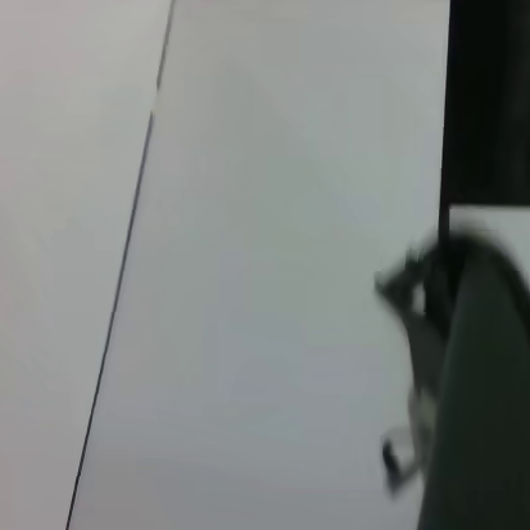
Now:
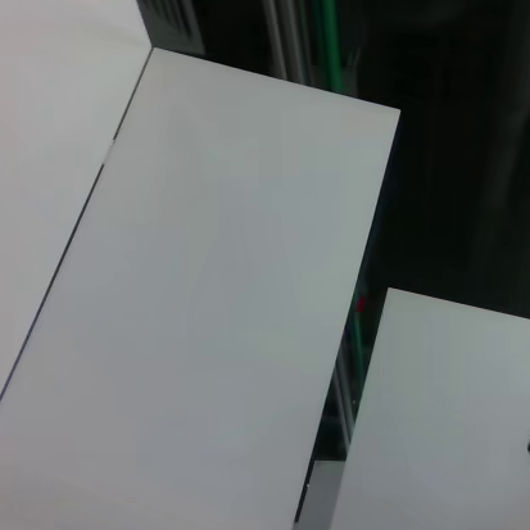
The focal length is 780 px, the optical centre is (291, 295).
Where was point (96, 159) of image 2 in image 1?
[144, 110]
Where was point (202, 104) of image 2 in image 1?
[240, 34]
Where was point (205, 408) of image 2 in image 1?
[312, 345]
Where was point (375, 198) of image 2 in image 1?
[443, 95]
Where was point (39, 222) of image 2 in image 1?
[103, 182]
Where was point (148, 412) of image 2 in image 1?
[253, 359]
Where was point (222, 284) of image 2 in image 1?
[301, 215]
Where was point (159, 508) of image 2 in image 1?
[286, 454]
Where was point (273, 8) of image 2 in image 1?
out of view
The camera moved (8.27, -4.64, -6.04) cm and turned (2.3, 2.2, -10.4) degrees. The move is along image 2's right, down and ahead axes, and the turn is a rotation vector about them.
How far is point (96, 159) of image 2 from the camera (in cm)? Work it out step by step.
Same point in image 1: (144, 110)
Lens distortion: small
Corrected for the turn = (144, 110) rotated by (-2.3, -2.2, 10.4) degrees = (147, 115)
Parallax in x = 147 - 96 = 51 px
Pixels from centre = 147 - 291 = -144 px
Depth = (focal length · move right - pixels from centre · move ahead) / parallax = (780 · 8.27 - (-144) · (-6.04)) / 51 = (6450.6 - 869.76) / 51 = 5580.84 / 51 = 109.4 cm
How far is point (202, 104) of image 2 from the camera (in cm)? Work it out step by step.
Same point in image 1: (240, 34)
Lens distortion: small
Corrected for the turn = (240, 34) rotated by (-2.3, -2.2, 10.4) degrees = (256, 60)
Parallax in x = 256 - 202 = 54 px
Pixels from centre = 256 - 291 = -35 px
Depth = (focal length · move right - pixels from centre · move ahead) / parallax = (780 · 8.27 - (-35) · (-6.04)) / 54 = (6450.6 - 211.4) / 54 = 6239.2 / 54 = 115.5 cm
